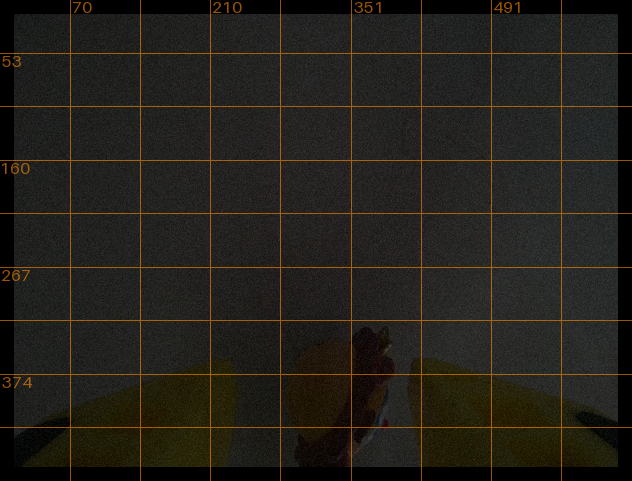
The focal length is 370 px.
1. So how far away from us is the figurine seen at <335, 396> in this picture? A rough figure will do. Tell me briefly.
88 mm from the camera.
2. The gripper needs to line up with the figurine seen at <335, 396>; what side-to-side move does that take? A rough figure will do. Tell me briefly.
Maybe 3 mm to the right.
